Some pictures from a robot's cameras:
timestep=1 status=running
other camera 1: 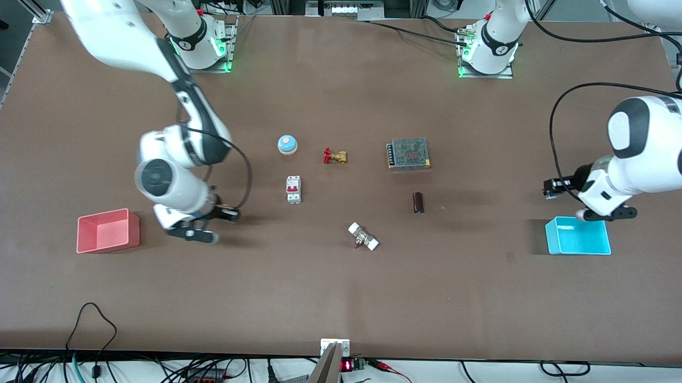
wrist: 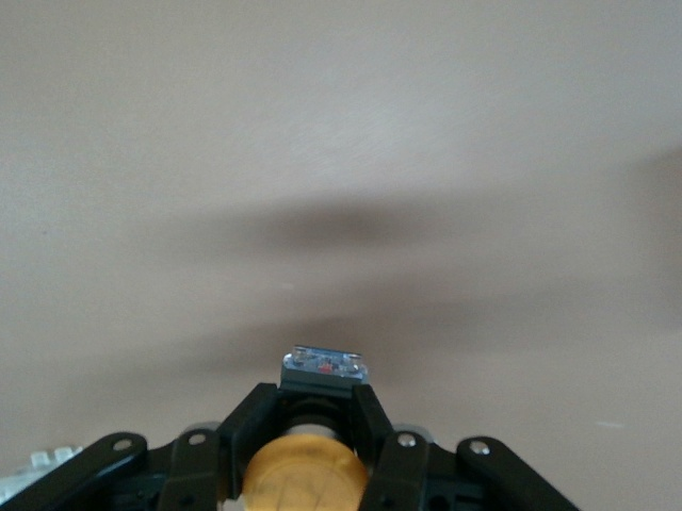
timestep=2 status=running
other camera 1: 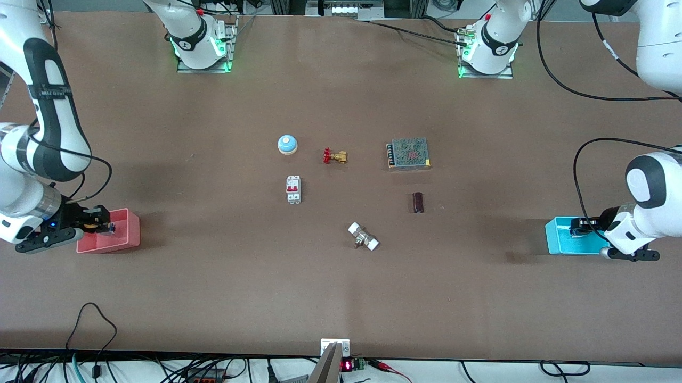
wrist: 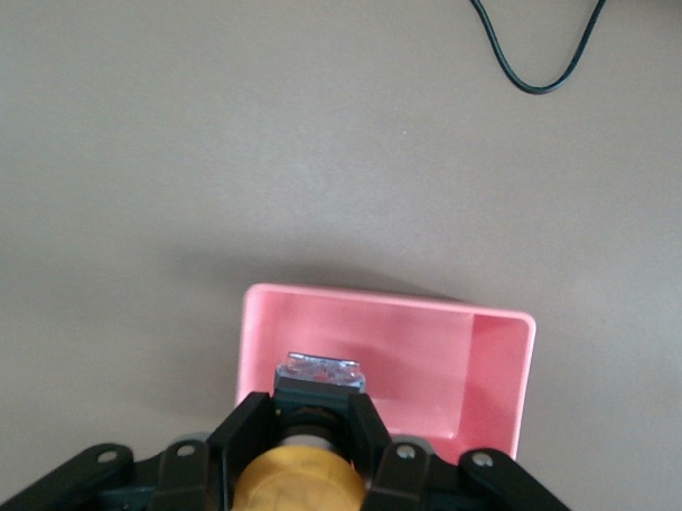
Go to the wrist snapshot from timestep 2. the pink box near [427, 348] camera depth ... 0.282 meters.
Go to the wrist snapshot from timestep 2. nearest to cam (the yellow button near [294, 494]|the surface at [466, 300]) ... The yellow button near [294, 494].
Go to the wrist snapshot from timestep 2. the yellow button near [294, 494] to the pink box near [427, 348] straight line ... 0.177 meters.
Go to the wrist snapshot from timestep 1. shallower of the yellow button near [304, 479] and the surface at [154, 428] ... The yellow button near [304, 479].
